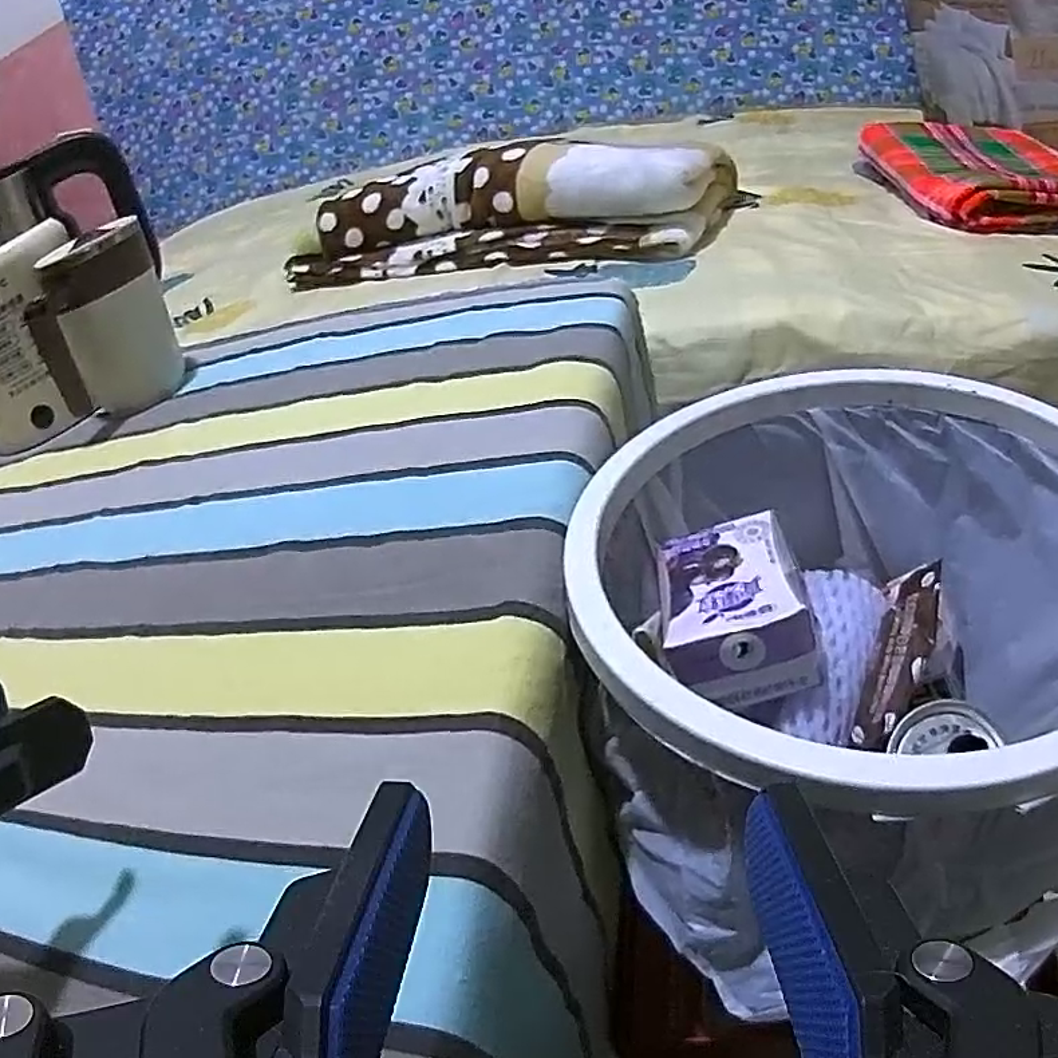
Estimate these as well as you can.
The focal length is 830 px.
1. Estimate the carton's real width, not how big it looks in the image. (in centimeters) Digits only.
5.2
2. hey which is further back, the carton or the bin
carton
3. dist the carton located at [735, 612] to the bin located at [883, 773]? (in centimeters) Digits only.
8.8
